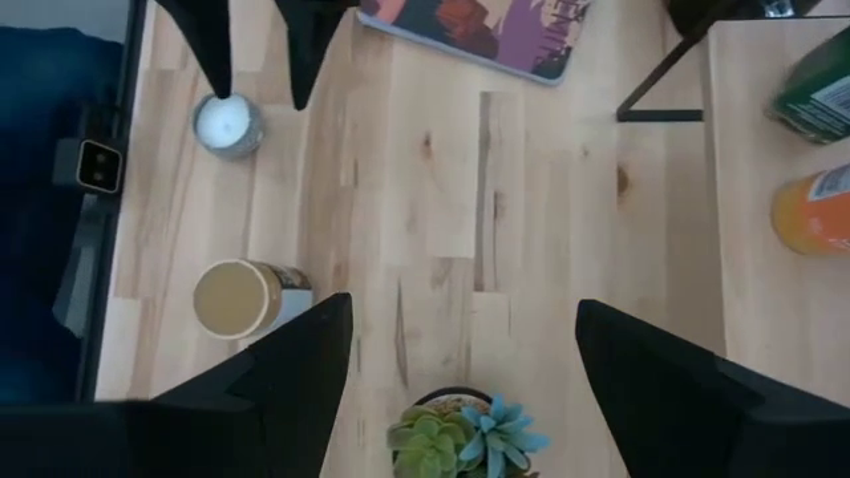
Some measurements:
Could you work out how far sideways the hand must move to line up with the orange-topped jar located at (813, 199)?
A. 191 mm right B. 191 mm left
A
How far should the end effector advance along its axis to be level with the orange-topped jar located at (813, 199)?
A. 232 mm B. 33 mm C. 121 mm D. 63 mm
C
